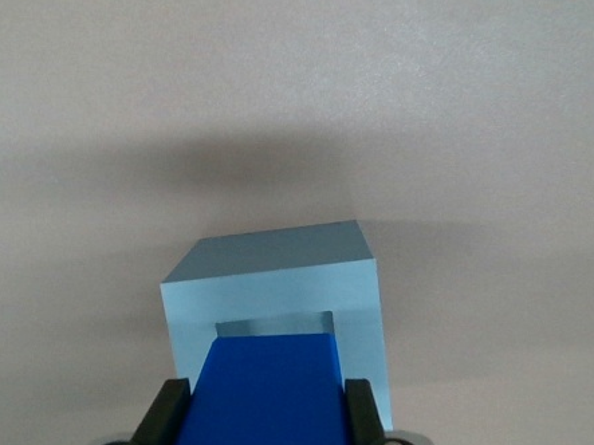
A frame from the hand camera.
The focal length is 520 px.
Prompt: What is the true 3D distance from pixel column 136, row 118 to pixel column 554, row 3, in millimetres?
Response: About 226 millimetres

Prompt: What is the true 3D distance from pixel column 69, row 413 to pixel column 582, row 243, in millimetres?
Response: About 317 millimetres

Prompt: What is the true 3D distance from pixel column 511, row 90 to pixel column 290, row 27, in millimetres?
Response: About 121 millimetres

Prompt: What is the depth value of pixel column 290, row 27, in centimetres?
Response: About 26.4 centimetres

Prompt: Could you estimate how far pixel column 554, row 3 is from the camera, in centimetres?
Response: About 25.9 centimetres

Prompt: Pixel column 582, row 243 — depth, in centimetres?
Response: About 28.5 centimetres

